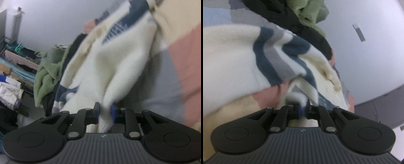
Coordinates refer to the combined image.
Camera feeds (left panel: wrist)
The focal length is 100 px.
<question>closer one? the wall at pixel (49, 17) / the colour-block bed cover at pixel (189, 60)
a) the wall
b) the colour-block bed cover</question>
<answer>b) the colour-block bed cover</answer>
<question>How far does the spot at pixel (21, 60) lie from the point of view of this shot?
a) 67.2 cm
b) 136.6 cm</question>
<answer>b) 136.6 cm</answer>
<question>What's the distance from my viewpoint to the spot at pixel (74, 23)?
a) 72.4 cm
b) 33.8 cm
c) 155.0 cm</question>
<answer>c) 155.0 cm</answer>
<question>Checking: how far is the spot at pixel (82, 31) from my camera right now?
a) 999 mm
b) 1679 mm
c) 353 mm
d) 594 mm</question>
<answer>b) 1679 mm</answer>
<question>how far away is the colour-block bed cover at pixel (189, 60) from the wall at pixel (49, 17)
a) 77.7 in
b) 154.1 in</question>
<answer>a) 77.7 in</answer>
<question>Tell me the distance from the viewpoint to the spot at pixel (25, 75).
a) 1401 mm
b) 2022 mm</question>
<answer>a) 1401 mm</answer>
